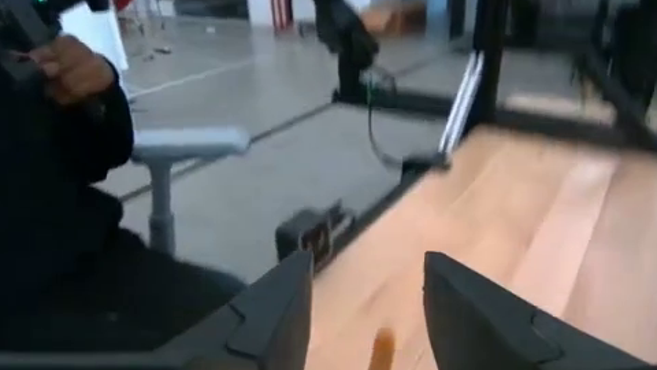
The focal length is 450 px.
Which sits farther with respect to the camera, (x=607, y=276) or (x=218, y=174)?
(x=218, y=174)

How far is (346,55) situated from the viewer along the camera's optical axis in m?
0.782

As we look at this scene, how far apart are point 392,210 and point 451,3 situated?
5481 millimetres

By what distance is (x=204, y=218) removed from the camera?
2.070 m

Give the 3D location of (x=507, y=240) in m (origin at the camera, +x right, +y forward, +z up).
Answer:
(0.176, 0.434, -0.055)

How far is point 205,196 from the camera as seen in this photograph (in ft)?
7.407

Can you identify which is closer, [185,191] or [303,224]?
[303,224]

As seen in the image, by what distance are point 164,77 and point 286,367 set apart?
4.728 m

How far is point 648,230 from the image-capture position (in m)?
0.436

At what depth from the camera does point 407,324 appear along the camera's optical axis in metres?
0.345

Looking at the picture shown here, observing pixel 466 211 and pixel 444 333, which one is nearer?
pixel 444 333

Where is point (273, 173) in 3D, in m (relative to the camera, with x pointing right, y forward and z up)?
(-0.305, 2.455, 0.063)

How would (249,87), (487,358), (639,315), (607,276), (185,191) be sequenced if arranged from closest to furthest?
(487,358) < (639,315) < (607,276) < (185,191) < (249,87)

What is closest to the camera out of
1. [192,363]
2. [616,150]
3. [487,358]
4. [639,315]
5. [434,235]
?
[192,363]

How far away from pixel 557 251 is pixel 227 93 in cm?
365.5

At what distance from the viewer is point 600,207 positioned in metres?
0.478

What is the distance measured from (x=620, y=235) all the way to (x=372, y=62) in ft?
1.645

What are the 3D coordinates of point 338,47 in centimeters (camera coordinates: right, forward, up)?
(1.8, 77.0, 23.7)

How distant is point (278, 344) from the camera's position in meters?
0.067

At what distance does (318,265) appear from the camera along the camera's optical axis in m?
0.395

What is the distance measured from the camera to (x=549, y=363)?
0.056 metres

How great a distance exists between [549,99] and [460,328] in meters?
0.777
